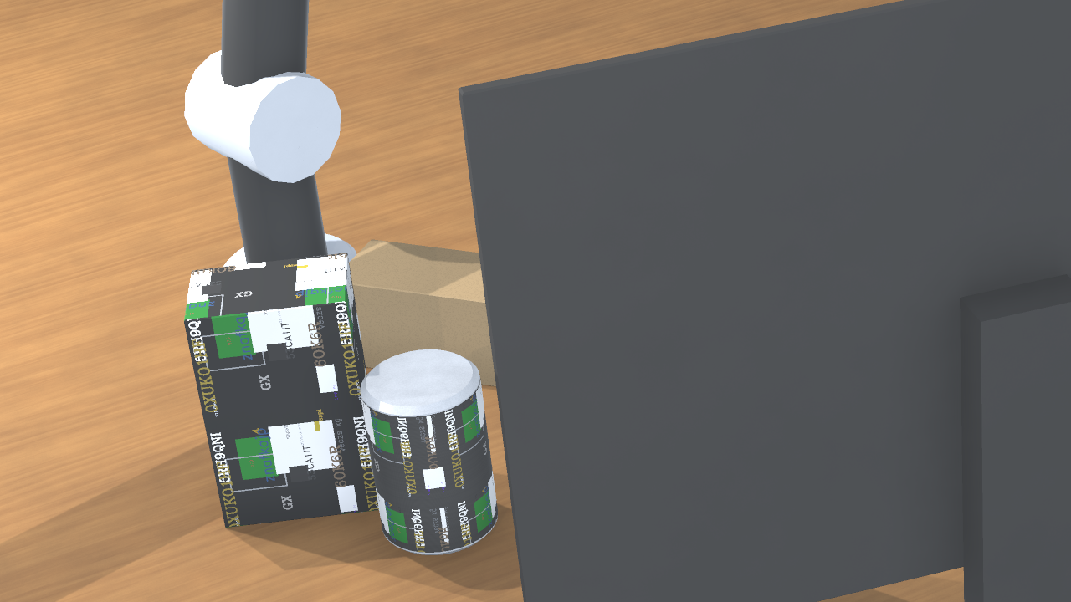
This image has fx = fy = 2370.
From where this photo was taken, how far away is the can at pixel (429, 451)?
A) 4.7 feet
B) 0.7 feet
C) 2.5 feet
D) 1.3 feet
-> A
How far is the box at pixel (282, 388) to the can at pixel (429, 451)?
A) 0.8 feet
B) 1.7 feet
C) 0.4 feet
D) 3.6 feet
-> C
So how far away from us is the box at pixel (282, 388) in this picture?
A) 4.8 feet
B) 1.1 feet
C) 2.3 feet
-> A
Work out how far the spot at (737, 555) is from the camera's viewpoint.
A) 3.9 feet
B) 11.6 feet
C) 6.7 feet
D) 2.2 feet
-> A
